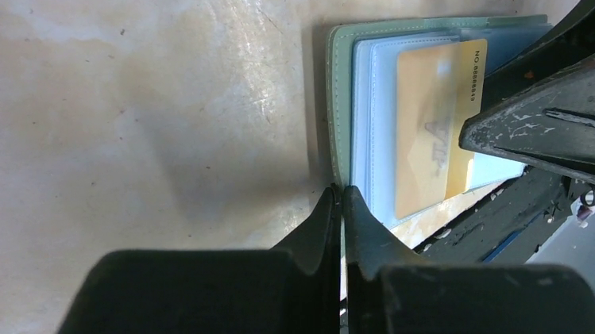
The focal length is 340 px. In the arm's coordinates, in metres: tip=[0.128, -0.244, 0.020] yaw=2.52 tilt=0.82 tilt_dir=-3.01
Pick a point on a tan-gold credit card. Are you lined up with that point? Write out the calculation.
Tan-gold credit card: pixel (441, 71)
Spot straight below the gripper: (330, 187)
Gap right in the picture: about 0.051 m
Gap up in the picture: about 0.050 m
Picture right, in the arm's axes = (cos(yaw), sin(yaw)) = (cos(2.52), sin(2.52)) = (-0.813, 0.582)
Picture up, in the arm's axes = (-sin(yaw), cos(yaw)) = (-0.582, -0.813)
Move = gap right * picture right + gap up * picture up = 0.051 * (-0.813, 0.582) + 0.050 * (-0.582, -0.813) = (-0.071, -0.011) m
Goal = tip + move = (0.128, -0.244) + (-0.071, -0.011) = (0.057, -0.255) m
Distance to move = sqrt((-0.071)^2 + (-0.011)^2) = 0.072 m
Lined up (within 0.02 m)? 0.072 >= 0.02, so no
